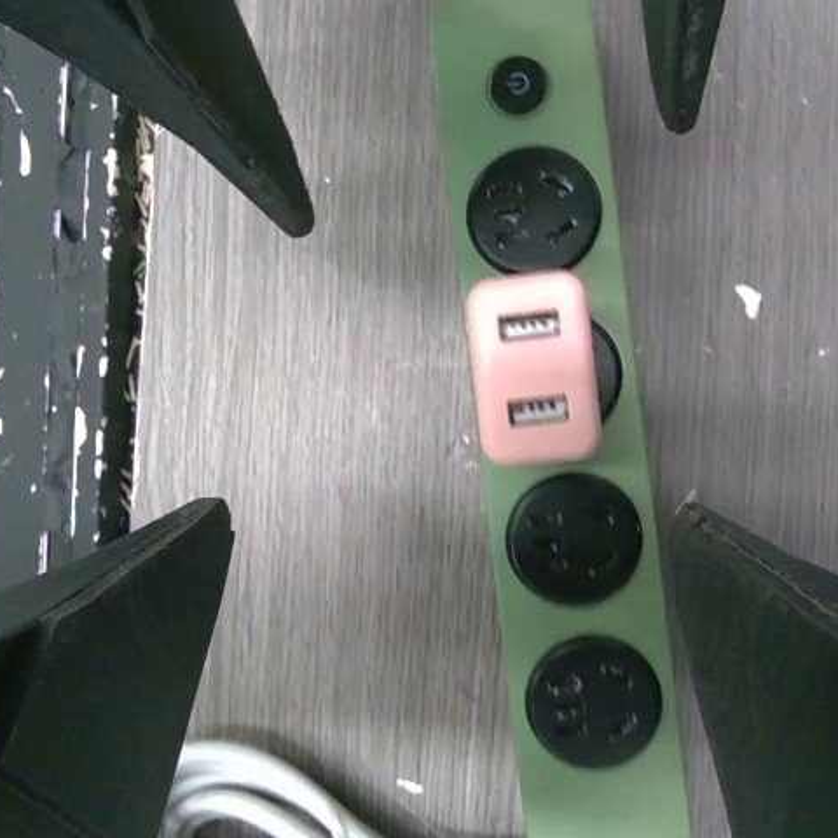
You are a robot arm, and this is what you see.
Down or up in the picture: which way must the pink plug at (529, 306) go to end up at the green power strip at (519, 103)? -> up
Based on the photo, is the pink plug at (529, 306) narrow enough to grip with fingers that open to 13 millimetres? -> No.
